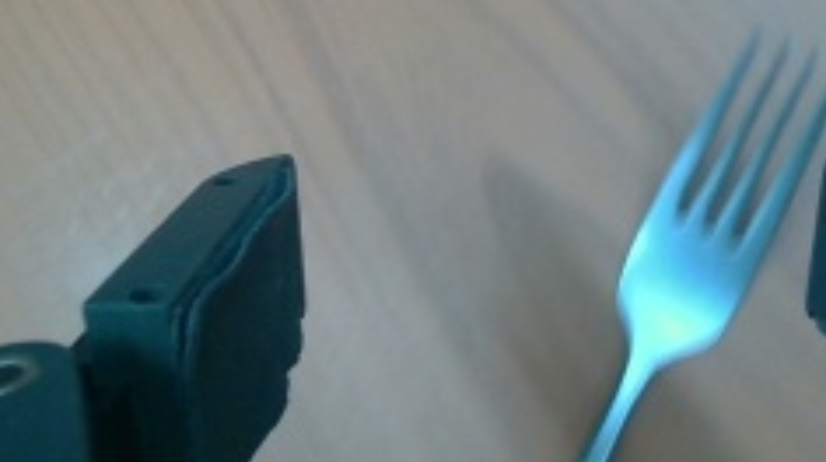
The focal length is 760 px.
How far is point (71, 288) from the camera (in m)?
0.171
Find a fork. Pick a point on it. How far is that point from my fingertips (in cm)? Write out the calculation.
Where the fingertips would meet: pixel (548, 201), depth ~ 11.2 cm
Fork: pixel (705, 236), depth ~ 15.7 cm
Ahead = object depth - fingertip depth = 15.7 - 11.2 = 4.5 cm
Right of the fingertips ~ 3.6 cm
Down from the fingertips ~ 1.0 cm
Straight-line distance = sqrt(ahead**2 + right**2 + down**2) = sqrt(4.5**2 + 3.6**2 + 1.0**2) = 5.8 cm
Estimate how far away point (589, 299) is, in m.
0.157
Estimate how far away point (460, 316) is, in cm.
16.0
